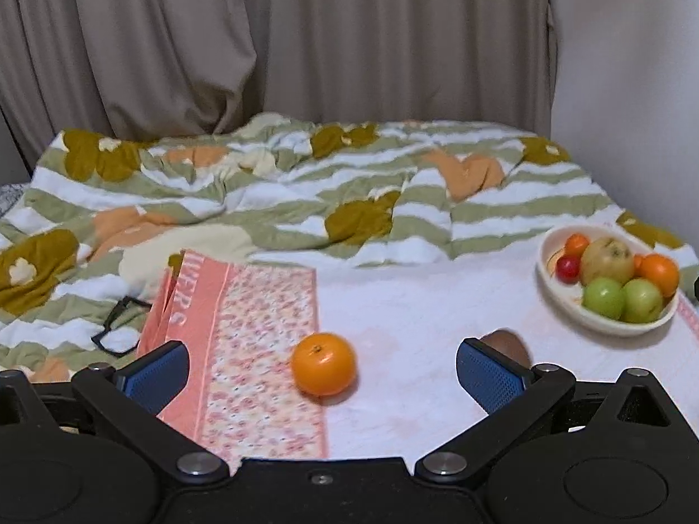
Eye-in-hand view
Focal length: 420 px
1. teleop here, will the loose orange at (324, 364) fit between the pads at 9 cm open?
yes
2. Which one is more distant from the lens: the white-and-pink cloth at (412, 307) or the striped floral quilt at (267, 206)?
the striped floral quilt
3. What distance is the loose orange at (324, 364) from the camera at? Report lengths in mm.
approx. 342 mm
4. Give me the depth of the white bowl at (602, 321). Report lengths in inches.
approx. 13.9 in
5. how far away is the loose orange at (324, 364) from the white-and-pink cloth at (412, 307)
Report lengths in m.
approx. 0.144 m
